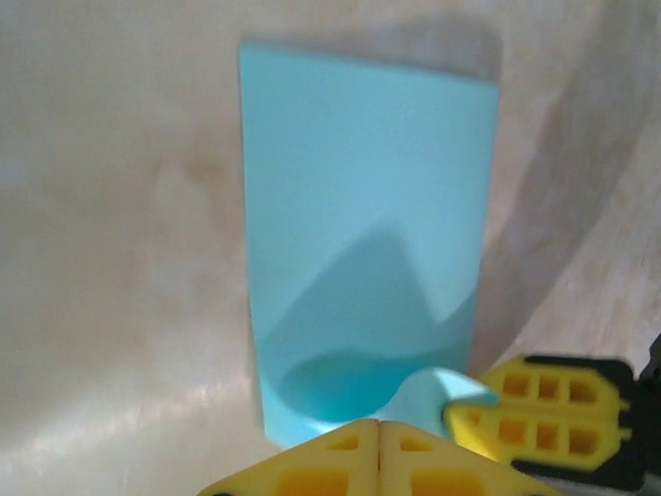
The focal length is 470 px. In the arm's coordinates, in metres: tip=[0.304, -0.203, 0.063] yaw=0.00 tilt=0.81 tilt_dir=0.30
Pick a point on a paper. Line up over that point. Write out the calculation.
Paper: at (368, 156)
Going straight down, the gripper lands at: (254, 372)
Offset right in the picture: about 0.040 m
Offset up in the picture: about 0.056 m
Picture right, in the arm's axes = (cos(yaw), sin(yaw)) = (cos(0.00), sin(0.00)) = (1.000, 0.000)
Picture up, in the arm's axes = (-sin(yaw), cos(yaw)) = (0.000, 1.000)
Move = offset right * picture right + offset up * picture up = 0.040 * (1.000, 0.000) + 0.056 * (0.000, 1.000) = (0.040, 0.056) m
Target = tip + move = (0.304, -0.203) + (0.040, 0.056) = (0.344, -0.147) m
Distance to move = sqrt(0.040^2 + 0.056^2) = 0.069 m
Lined up before moving (within 0.02 m)? 0.069 >= 0.02, so no
